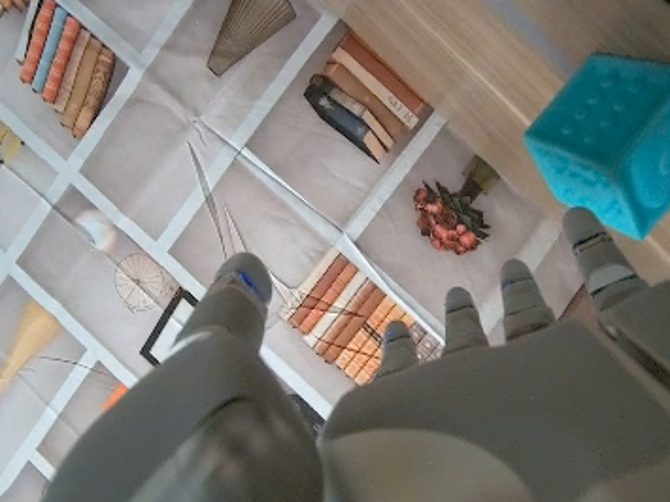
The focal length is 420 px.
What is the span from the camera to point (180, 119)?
1.733 ft

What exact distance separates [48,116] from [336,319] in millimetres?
437

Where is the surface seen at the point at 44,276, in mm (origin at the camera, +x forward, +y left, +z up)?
(569, 371, -30)

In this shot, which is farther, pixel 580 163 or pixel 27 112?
pixel 27 112

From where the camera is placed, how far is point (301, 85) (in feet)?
1.655

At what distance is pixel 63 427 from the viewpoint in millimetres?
573

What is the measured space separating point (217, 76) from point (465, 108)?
0.981ft

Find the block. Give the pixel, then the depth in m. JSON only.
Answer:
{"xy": [621, 144], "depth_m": 0.171}

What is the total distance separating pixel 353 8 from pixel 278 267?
0.278m

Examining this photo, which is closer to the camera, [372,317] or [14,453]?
[372,317]

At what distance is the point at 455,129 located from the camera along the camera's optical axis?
0.487 metres

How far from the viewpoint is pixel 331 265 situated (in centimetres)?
50.9

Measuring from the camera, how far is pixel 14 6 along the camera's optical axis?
561mm

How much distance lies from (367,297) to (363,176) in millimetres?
134

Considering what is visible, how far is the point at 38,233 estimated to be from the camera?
22.38 inches

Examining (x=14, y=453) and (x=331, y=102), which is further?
(x=14, y=453)

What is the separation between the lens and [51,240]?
0.565 m

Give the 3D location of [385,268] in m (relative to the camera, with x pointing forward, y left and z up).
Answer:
(0.507, -0.063, -0.020)
